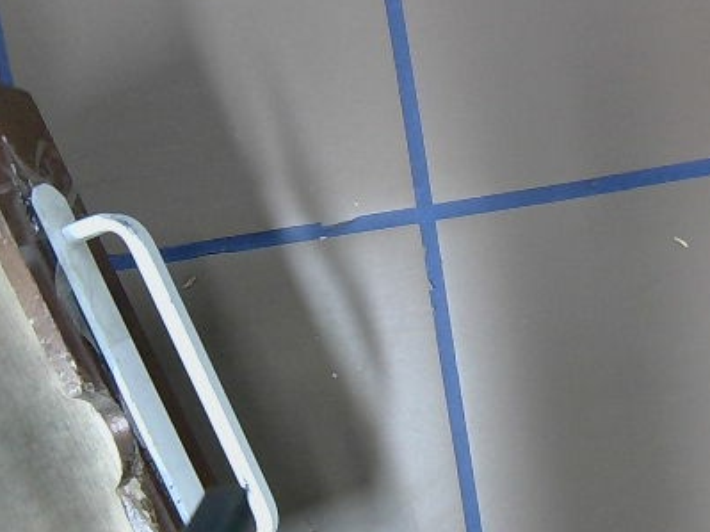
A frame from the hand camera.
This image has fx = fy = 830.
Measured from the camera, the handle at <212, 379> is 36.5 centimeters away.
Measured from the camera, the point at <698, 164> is 46.6 centimeters away.
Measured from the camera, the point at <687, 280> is 47.4 centimeters away.
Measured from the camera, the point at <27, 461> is 44.2 centimeters away.
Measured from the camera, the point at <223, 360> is 52.1 centimeters away.
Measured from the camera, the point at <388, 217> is 49.6 centimeters away.
